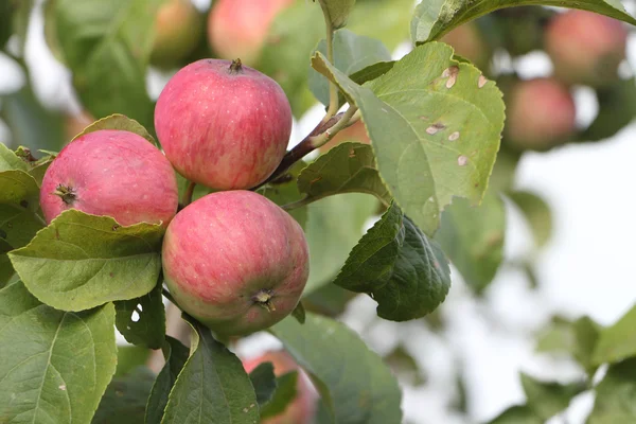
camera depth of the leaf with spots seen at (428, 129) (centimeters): 60.9
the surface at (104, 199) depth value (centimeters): 63.8
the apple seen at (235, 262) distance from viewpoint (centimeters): 63.9
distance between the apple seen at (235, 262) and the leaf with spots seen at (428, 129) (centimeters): 10.8
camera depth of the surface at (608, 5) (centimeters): 64.4
